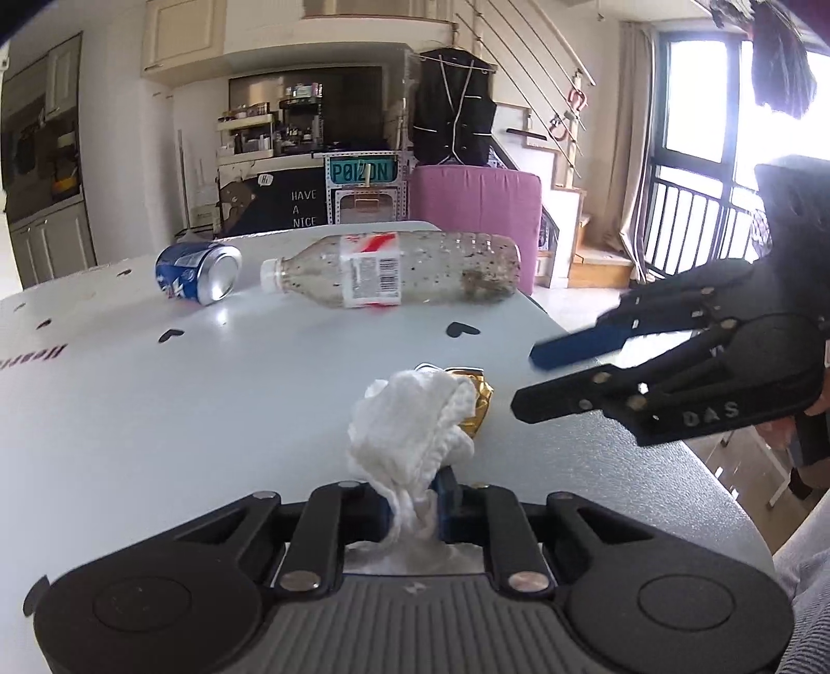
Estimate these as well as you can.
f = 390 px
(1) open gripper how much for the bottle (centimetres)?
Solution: Roughly 6.1 cm
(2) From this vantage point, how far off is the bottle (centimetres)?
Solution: Roughly 30.3 cm
